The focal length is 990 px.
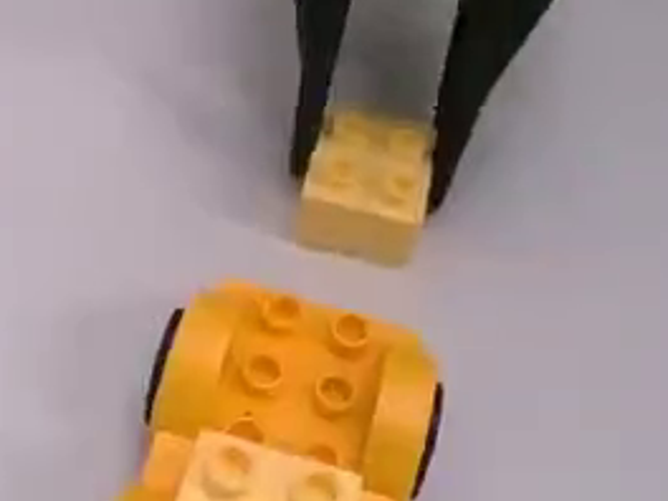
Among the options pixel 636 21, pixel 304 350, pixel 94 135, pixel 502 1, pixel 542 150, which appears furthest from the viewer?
pixel 636 21

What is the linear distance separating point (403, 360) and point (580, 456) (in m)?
0.06

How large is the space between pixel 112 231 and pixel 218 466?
0.10 meters

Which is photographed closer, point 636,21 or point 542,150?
point 542,150

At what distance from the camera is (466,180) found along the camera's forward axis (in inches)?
11.59

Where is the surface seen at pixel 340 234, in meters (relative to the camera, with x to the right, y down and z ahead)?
(0.001, -0.005, 0.264)

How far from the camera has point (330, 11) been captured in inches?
9.92

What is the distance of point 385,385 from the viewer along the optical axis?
21.1 cm

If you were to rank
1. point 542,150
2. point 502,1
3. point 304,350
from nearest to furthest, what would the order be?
point 304,350
point 502,1
point 542,150

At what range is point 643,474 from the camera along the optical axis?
0.25 m

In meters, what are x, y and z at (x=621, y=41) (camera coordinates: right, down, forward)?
(0.101, -0.074, 0.349)

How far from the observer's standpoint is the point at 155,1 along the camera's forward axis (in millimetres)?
318

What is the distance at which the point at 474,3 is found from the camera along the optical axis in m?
0.25

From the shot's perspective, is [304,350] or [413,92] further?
[413,92]

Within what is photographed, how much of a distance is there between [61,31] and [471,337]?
15.7cm

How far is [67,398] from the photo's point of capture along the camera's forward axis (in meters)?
0.23

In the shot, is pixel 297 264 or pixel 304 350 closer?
pixel 304 350

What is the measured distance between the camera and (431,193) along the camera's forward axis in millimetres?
270

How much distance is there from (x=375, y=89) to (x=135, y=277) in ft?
0.34

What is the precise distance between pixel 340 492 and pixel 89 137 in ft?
0.46

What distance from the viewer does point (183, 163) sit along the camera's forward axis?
0.28 m

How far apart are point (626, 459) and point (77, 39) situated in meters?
0.20

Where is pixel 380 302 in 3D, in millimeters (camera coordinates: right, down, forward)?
(12, 13, 263)
